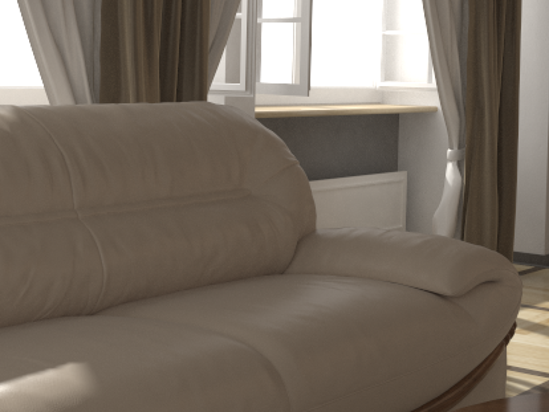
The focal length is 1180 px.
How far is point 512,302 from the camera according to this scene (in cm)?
307

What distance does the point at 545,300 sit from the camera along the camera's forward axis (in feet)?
17.2

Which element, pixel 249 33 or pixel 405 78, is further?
pixel 405 78

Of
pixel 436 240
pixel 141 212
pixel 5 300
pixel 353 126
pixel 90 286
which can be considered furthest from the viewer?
pixel 353 126

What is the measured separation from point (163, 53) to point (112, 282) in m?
1.44

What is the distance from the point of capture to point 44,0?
357 centimetres

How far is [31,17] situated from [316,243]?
1.12 meters

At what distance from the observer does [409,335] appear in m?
2.70

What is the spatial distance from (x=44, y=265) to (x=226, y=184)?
0.72 metres

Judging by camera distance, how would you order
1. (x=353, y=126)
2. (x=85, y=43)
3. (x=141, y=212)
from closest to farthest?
(x=141, y=212), (x=85, y=43), (x=353, y=126)

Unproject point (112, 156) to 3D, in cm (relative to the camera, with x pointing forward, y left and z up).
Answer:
(280, 39, 12)

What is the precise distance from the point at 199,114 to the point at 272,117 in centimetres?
208

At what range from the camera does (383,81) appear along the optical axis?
6513 mm

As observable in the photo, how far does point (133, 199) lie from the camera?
2822mm

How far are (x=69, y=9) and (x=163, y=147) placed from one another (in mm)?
873

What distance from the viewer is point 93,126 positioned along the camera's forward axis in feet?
9.33

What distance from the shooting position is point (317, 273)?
10.4 ft

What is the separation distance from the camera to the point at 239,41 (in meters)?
4.84

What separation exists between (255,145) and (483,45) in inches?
102

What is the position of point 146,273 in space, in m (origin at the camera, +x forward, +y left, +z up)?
(2.75, 0.30, -0.15)

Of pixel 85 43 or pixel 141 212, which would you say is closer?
pixel 141 212

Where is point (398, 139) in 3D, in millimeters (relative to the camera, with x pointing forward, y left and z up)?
(6578, -695, 373)

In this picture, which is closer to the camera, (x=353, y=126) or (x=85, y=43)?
(x=85, y=43)
